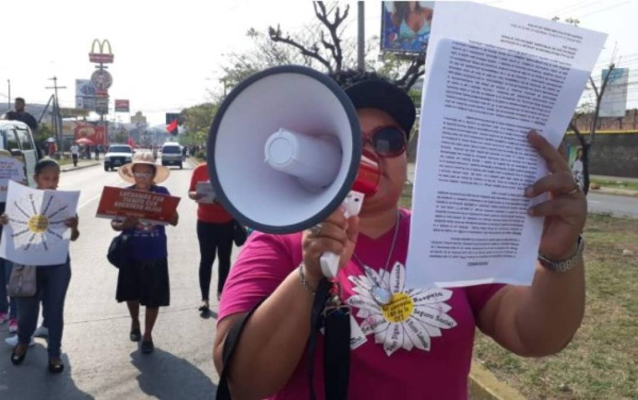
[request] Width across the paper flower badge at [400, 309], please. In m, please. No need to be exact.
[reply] 0.2 metres.
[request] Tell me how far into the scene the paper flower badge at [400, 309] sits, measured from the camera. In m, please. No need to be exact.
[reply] 1.6 metres.
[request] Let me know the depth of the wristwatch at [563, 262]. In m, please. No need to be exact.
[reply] 1.5 metres.
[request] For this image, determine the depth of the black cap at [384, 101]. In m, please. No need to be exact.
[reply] 1.7 metres.
